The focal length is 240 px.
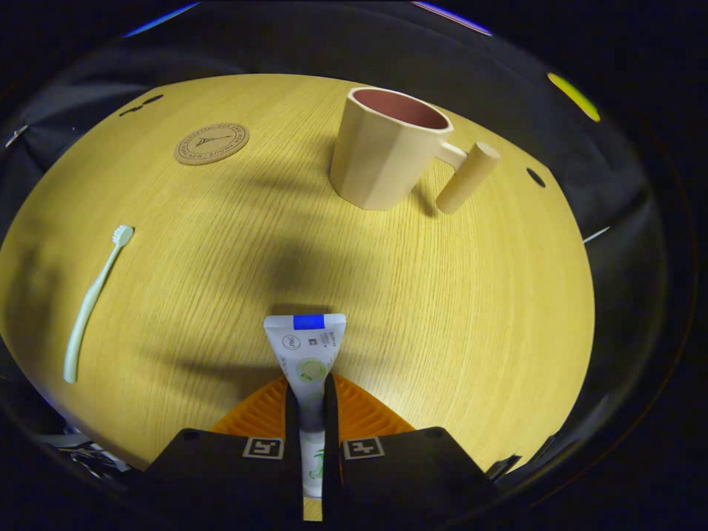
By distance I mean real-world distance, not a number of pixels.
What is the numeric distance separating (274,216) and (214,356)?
0.13 m

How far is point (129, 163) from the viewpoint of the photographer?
0.17 metres

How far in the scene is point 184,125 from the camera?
8.33 inches

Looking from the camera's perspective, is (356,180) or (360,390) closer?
(360,390)

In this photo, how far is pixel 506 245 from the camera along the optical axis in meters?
0.23

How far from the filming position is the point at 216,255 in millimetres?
156

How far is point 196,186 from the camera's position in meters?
0.18

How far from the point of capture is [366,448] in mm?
59

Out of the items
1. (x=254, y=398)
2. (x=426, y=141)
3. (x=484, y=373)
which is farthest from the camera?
(x=484, y=373)

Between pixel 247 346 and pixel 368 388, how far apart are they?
0.291 feet

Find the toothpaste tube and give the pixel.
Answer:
(307, 346)

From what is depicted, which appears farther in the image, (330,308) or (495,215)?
(495,215)

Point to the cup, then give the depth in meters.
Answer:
[386,151], 0.141 meters

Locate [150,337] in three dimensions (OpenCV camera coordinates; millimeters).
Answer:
(-145, 60, 117)

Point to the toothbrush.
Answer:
(91, 302)

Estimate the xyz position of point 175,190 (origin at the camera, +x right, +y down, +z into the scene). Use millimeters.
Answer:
(-165, -85, 170)

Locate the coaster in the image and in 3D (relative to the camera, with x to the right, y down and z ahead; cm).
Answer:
(212,143), at (-15.3, -16.3, 20.2)

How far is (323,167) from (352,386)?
0.21m

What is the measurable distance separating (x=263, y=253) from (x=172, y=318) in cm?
8.9

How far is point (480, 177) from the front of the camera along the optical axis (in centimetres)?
14.9

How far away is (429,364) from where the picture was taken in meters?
0.16
